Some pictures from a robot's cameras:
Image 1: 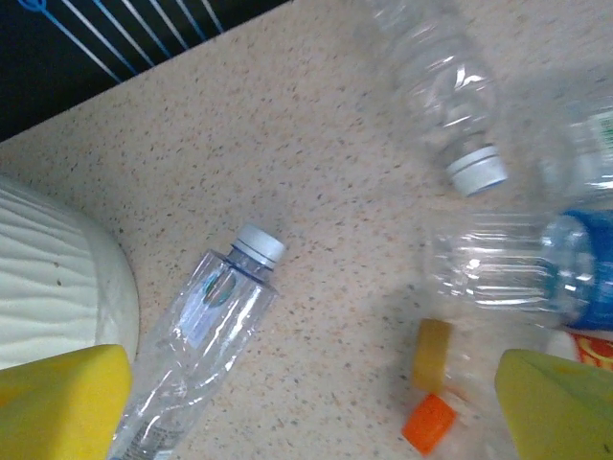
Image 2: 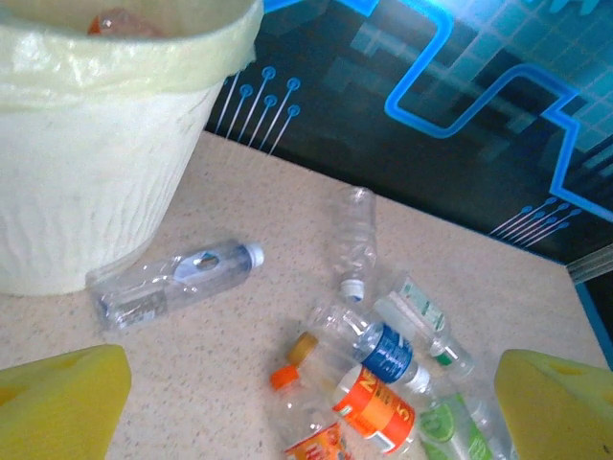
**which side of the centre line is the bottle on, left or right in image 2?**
Left

